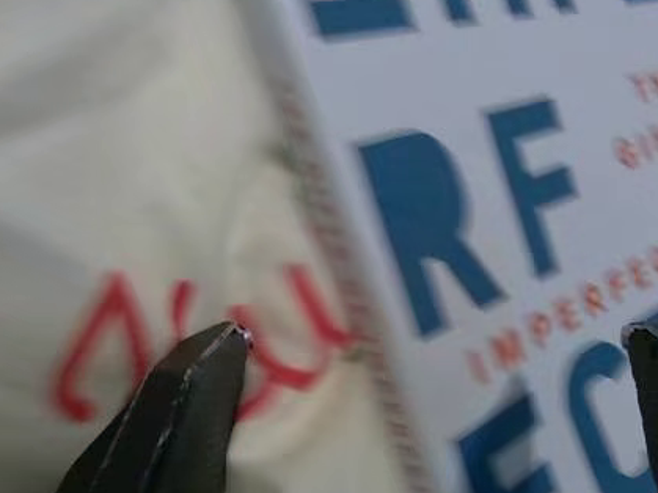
Operator: what depth is the book seen at (508, 200) at
[1] 2 inches
[2] 5 inches
[3] 3 inches
[4] 9 inches
Robot: 2
Operator: Which is the more faraway one, the point at (310, 264) or the point at (131, 462)?
[1] the point at (310, 264)
[2] the point at (131, 462)
Robot: 1
Operator: distance from the point at (71, 24) to the point at (495, 266)?
[1] 2 inches
[2] 8 inches
[3] 5 inches
[4] 3 inches
Robot: 4
Operator: For the log: distance between the book seen at (508, 200) and the point at (131, 462)?
[1] 2 inches
[2] 1 inch
[3] 7 inches
[4] 4 inches
Robot: 4
